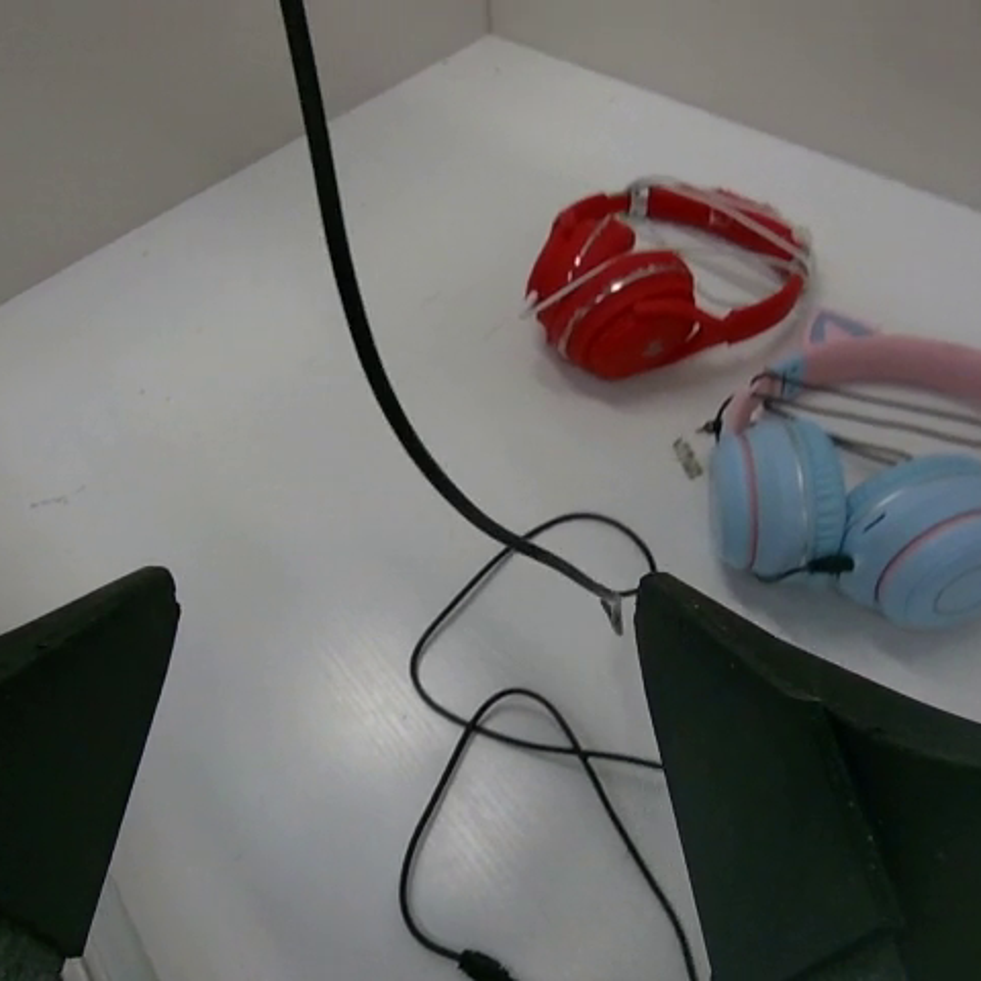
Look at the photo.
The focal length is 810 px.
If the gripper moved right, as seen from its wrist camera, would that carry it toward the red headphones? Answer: Yes
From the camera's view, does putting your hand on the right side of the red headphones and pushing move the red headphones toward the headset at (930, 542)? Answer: No
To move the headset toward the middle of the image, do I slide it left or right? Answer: Left
